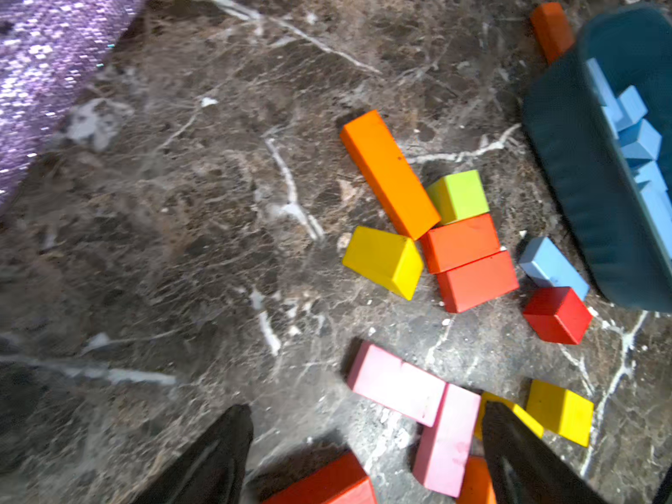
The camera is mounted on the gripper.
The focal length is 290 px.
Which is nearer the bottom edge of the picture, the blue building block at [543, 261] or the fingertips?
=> The fingertips.
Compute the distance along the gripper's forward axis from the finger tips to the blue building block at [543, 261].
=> 14.4 cm.
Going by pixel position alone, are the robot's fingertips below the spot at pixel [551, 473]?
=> No.
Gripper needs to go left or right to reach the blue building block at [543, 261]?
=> Right.
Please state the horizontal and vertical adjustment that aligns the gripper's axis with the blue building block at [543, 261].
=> 14.7 cm to the right and 2.5 cm down.
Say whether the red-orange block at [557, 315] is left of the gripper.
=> No.
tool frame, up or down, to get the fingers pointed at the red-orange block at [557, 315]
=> Down.
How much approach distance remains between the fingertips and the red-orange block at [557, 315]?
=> 10.8 cm.
